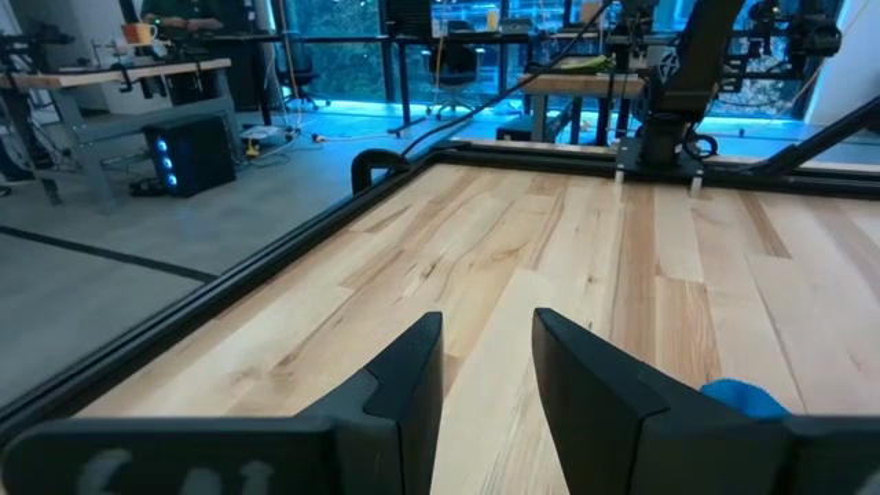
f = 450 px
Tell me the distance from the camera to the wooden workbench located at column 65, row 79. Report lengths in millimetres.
about 2346 millimeters
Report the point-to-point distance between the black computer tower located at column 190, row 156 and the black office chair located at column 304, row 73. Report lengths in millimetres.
about 2344 millimeters
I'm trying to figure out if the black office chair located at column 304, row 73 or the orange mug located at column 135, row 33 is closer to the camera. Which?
the orange mug
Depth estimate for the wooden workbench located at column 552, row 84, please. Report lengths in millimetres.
about 1797 millimeters
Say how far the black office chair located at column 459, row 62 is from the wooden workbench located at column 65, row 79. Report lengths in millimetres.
about 3162 millimeters
